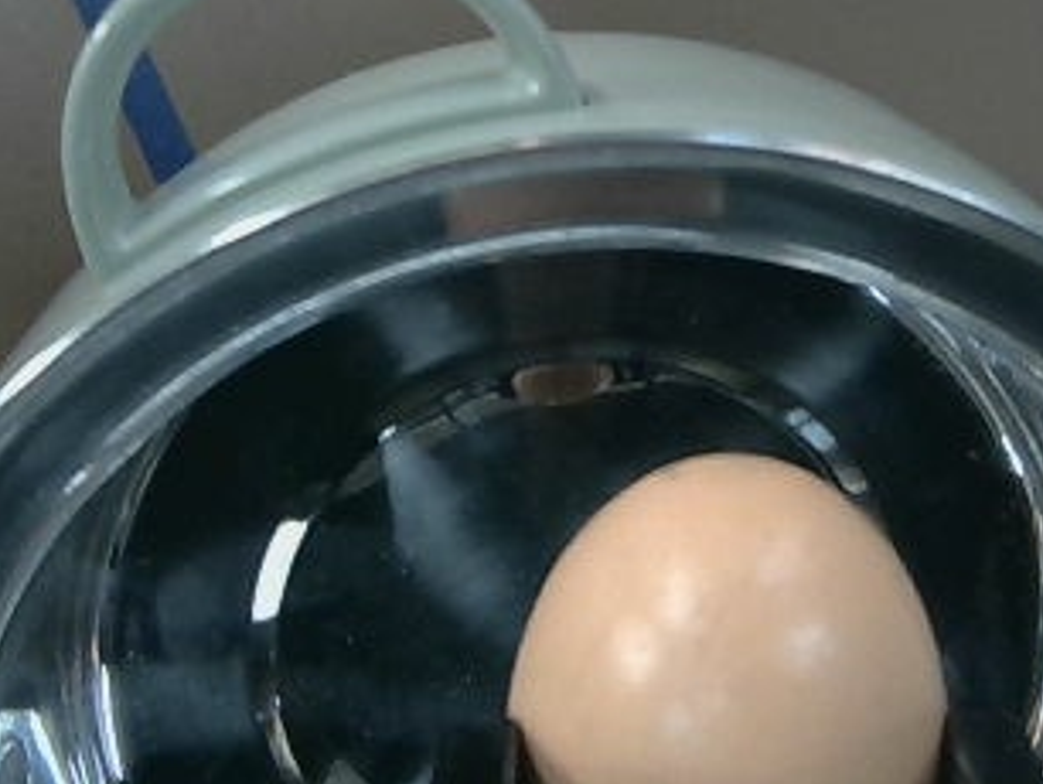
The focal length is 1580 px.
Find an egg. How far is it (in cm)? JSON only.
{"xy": [724, 683], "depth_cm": 14.5}
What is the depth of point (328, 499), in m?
0.311
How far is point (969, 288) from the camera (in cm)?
22.5
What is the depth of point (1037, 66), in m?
0.350
